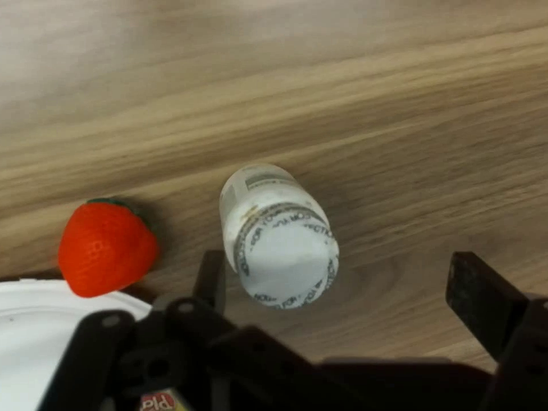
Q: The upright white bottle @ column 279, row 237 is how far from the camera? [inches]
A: 6.1
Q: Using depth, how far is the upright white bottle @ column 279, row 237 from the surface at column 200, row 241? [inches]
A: 3.8
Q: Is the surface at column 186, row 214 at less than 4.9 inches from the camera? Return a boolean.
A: false
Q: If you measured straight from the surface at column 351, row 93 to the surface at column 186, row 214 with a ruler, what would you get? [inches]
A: 4.4
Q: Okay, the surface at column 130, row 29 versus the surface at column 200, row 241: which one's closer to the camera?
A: surface at column 130, row 29
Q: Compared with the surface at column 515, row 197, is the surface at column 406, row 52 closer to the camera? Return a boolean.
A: true
